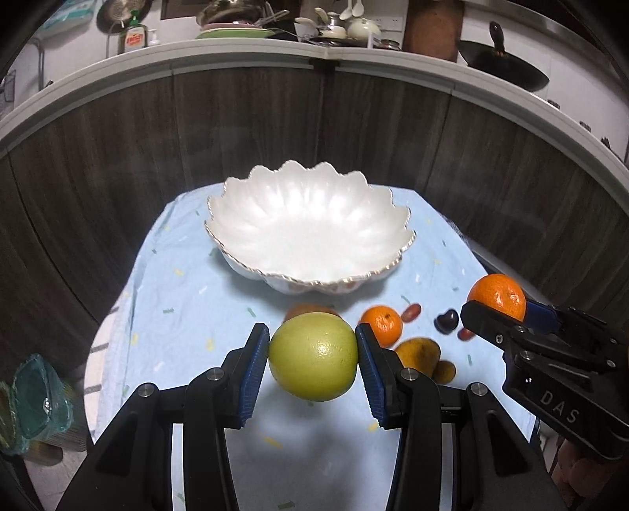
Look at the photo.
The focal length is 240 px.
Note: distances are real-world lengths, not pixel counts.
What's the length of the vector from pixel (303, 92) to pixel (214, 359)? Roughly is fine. about 68 cm
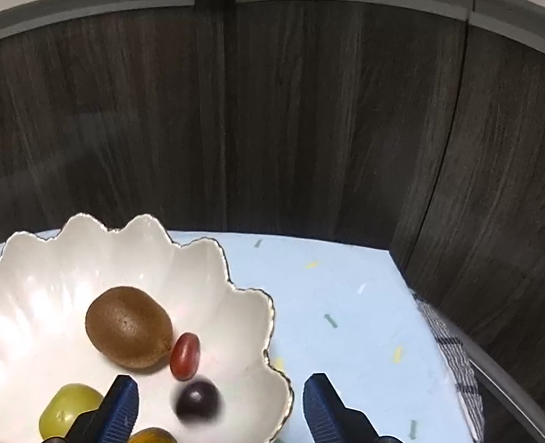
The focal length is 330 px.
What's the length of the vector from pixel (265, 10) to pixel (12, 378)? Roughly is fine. about 51 cm
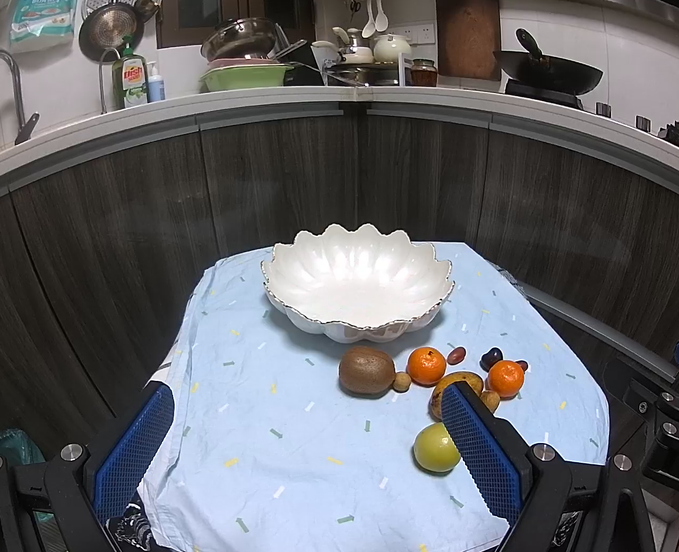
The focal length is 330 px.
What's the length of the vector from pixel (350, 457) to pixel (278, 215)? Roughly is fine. about 61 cm
